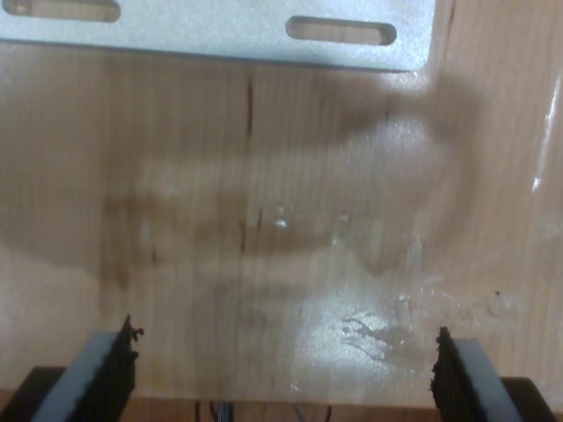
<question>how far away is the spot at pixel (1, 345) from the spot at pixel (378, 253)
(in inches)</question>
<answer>5.0 inches</answer>
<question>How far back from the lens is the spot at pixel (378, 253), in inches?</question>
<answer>6.9 inches</answer>
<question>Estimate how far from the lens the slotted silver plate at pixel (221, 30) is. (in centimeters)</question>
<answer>15.4 centimeters</answer>
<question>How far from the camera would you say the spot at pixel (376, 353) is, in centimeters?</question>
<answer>18.5 centimeters</answer>
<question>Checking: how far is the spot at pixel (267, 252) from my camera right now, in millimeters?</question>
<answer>174 millimeters</answer>
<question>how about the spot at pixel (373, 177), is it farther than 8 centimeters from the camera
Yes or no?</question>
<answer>yes</answer>
